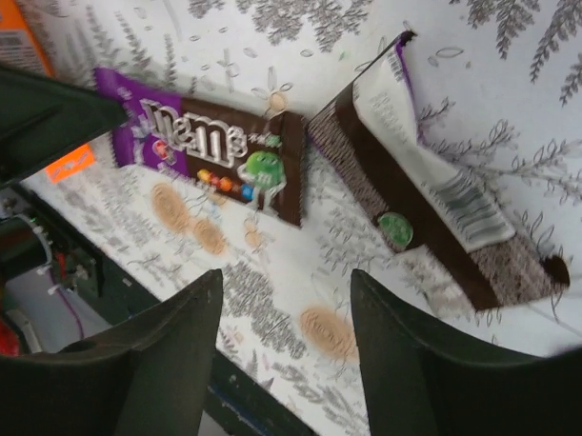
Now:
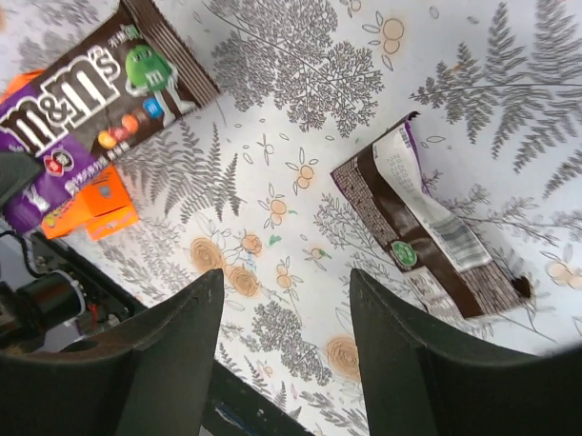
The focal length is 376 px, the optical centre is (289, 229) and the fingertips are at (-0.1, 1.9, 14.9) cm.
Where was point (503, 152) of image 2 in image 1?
[546, 71]
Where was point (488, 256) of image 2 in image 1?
[510, 229]
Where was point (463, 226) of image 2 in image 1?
[475, 187]
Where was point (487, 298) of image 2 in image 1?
[506, 285]
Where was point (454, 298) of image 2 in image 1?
[463, 286]
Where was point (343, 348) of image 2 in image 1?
[319, 321]
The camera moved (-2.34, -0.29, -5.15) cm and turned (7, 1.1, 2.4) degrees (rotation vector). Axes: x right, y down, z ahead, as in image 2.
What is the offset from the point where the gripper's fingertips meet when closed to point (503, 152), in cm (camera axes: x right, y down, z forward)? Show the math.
In image 1: (546, 71)
Lens distortion: small
With the camera's turn undone = (546, 71) rotated by (-7, -1.1, -2.4) degrees = (519, 115)
Parallax in y = 115 - 152 = -37 px
Pixels from centre = 115 - 229 = -114 px
Depth = (focal length × move down - pixels from centre × move ahead) / parallax = (376 × (-0.29) - (-114) × (-5.15)) / (-37) = (-109.04 - 587.1) / (-37) = -696.14 / (-37) = 18.8 cm
Right of the camera ≈ 10.9 cm
Down from the camera ≈ -3.9 cm
From the fingertips = (right, down, depth) - fingertips = (10.9, -3.9, 18.8) - (-0.1, 1.9, 14.9) = (11.0, -5.8, 3.9) cm
Between the fingers? no
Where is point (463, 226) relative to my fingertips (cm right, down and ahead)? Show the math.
In image 1: (475, 187)
Lens distortion: small
With the camera's turn undone = (475, 187) rotated by (-7, -1.1, -2.4) degrees = (464, 226)
Parallax in x = 464 - 463 = 1 px, too small to triangulate
Depth by eye ≈ 18.7 cm
Right of the camera ≈ 8.8 cm
Down from the camera ≈ -0.2 cm
From the fingertips = (right, down, depth) - fingertips = (8.8, -0.2, 18.7) - (-0.1, 1.9, 14.9) = (8.9, -2.1, 3.8) cm
Between the fingers? no
